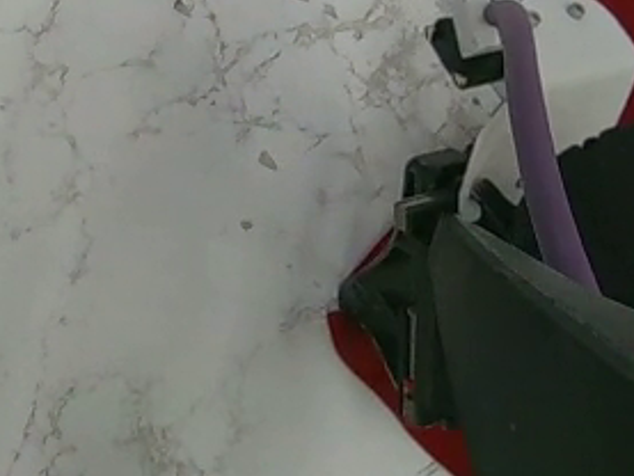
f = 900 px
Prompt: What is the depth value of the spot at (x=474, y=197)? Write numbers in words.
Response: thirty-one centimetres

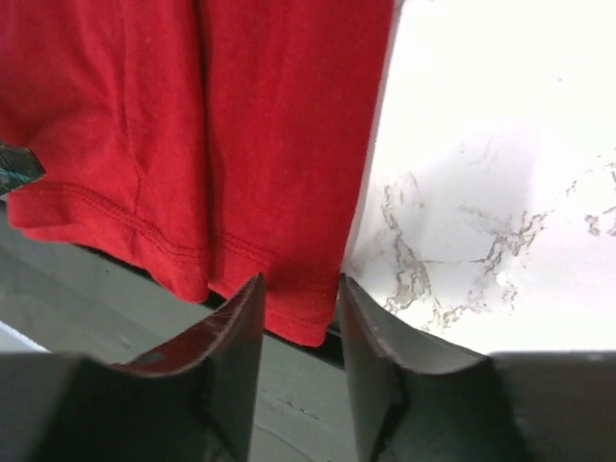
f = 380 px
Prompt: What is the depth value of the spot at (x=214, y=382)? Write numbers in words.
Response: seven centimetres

